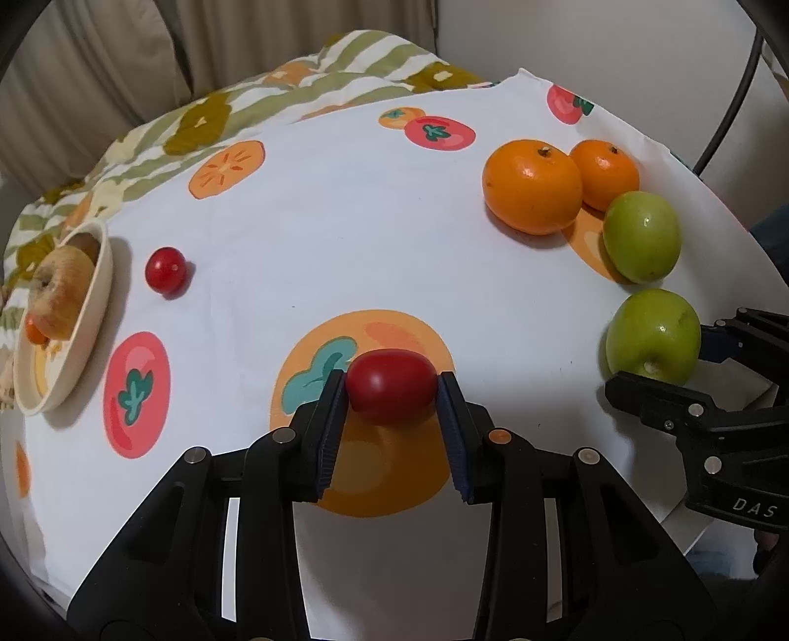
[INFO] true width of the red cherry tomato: 3.5 cm
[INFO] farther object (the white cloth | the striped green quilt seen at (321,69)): the striped green quilt
